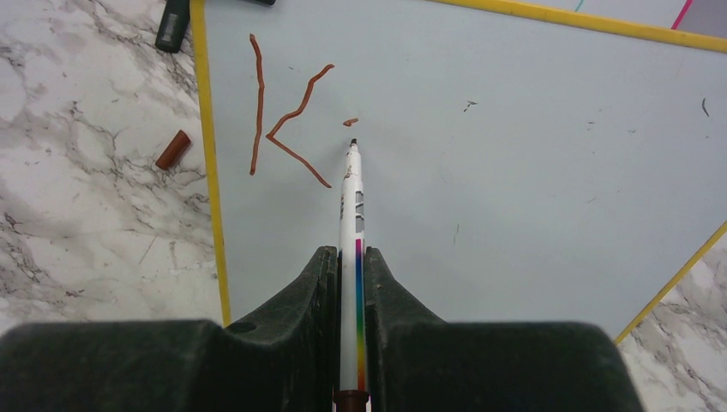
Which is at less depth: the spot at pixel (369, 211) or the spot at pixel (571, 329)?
the spot at pixel (571, 329)
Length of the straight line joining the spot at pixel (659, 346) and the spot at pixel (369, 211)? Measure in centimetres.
39.0 centimeters
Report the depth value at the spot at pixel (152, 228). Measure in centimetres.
34.4 centimeters
